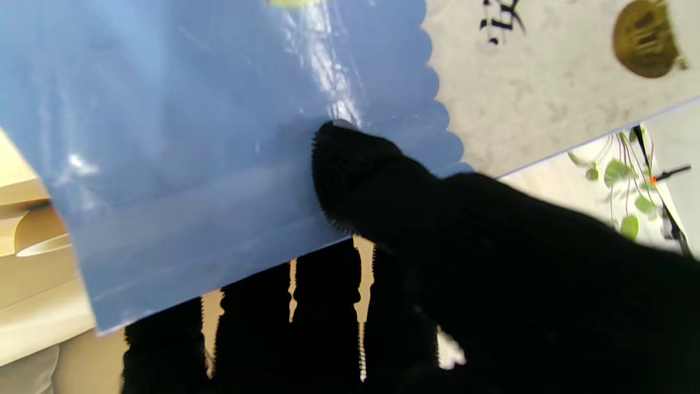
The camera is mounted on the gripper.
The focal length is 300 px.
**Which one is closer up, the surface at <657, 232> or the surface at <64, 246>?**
the surface at <64, 246>

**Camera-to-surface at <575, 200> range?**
roughly 75.7 cm

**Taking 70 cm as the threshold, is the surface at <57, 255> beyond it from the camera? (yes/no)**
no

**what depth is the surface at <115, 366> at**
roughly 40.3 cm

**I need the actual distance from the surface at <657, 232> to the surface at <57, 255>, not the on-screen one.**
roughly 136.6 cm

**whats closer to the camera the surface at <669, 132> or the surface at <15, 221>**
the surface at <15, 221>

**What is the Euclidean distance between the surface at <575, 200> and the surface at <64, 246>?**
roughly 104.9 cm

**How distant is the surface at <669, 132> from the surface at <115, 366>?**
roughly 131.2 cm

